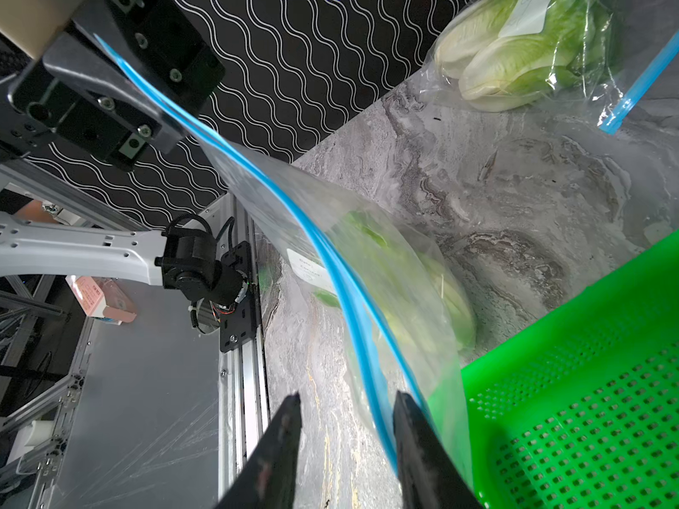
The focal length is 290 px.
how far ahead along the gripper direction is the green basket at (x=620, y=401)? 4.0 in.
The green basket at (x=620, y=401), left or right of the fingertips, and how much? 8.9 in to the right.
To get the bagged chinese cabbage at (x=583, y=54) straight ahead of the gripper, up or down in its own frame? Up.
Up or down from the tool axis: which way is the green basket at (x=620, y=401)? Down.
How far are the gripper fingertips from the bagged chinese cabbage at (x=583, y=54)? 16.1 in.
